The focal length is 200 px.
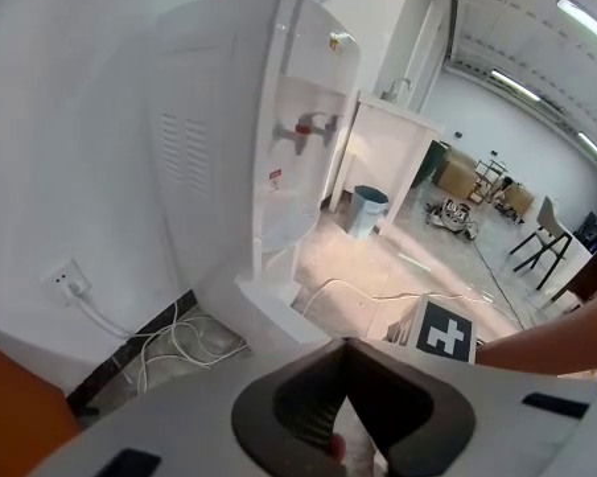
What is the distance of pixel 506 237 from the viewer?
1896mm

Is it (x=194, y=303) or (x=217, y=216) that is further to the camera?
(x=194, y=303)

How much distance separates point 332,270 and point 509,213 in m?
4.590

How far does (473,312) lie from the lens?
867 millimetres

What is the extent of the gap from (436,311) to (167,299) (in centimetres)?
73.3

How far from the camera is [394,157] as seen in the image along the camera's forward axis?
1050mm

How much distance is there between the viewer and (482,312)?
0.870 metres

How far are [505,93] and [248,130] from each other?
6228mm

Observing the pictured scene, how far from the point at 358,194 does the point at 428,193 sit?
1.994 m

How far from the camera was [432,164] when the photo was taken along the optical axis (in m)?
1.982

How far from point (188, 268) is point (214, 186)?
357mm

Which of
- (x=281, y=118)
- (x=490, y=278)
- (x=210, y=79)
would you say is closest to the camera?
(x=210, y=79)

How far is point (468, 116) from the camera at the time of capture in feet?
10.986

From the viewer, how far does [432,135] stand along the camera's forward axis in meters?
0.861

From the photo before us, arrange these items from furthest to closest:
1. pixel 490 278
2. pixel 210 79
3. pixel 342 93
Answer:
pixel 490 278 → pixel 342 93 → pixel 210 79

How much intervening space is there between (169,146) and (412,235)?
1.583 meters

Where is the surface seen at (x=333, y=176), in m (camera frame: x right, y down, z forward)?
(0.227, -0.423, 1.304)

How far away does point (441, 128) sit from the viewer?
807 millimetres

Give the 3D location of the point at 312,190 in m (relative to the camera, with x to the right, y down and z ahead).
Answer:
(0.034, -0.126, 0.520)

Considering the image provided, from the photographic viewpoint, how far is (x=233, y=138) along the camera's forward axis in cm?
24.6

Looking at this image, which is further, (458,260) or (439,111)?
(439,111)

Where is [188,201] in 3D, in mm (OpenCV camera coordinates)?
(-216, -71, 377)
